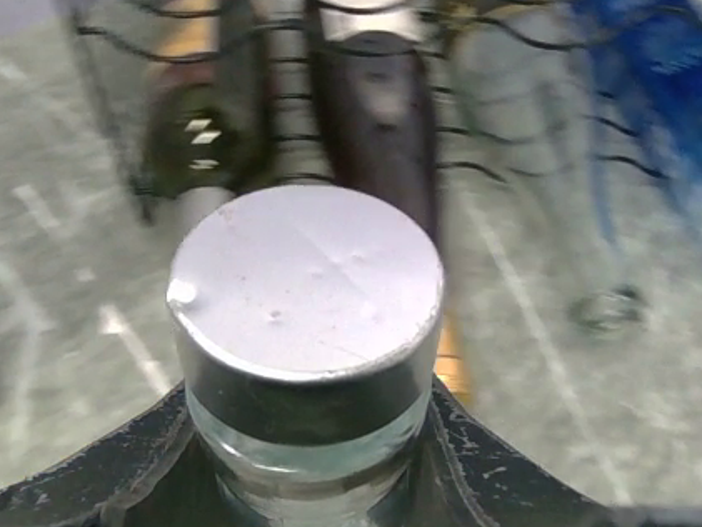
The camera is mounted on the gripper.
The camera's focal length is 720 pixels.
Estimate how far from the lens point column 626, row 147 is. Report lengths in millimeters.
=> 457 mm
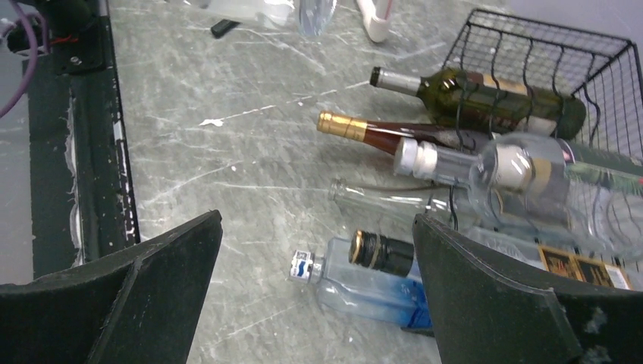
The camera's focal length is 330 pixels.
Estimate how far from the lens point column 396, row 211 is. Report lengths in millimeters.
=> 404 mm
